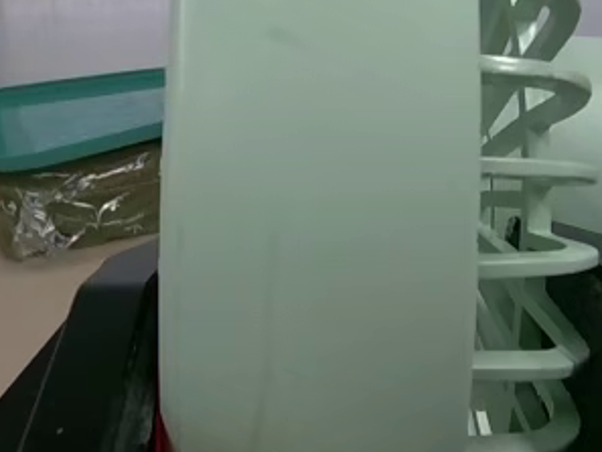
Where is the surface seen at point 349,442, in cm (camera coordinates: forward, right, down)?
(6.1, 0.4, 1.6)

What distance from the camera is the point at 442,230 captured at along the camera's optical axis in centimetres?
6.0

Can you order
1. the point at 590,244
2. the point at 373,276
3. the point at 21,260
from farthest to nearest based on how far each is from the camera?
the point at 21,260, the point at 590,244, the point at 373,276

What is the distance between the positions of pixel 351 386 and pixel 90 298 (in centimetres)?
2.7

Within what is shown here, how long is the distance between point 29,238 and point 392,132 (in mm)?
461

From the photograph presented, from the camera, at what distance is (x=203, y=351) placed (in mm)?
61

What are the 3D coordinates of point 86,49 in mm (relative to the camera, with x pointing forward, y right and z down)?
(766, -207, -171)

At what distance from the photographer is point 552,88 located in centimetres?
7.5

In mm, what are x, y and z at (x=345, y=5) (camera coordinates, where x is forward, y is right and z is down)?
(61, 3, -17)

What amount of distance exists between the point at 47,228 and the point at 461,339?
45.9cm

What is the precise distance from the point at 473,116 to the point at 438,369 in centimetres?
1.9

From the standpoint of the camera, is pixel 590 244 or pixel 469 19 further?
pixel 590 244

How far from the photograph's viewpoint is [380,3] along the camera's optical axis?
0.061 m

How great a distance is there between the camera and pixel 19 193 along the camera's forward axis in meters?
0.476

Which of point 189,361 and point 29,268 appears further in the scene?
point 29,268

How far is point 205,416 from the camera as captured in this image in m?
0.062

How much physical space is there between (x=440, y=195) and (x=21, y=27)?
75.1 cm

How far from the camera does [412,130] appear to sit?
0.196 ft

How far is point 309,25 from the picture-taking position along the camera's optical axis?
61 millimetres

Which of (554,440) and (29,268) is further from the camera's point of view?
(29,268)

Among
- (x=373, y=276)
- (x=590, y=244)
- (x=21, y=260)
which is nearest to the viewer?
(x=373, y=276)

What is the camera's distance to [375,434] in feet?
0.199
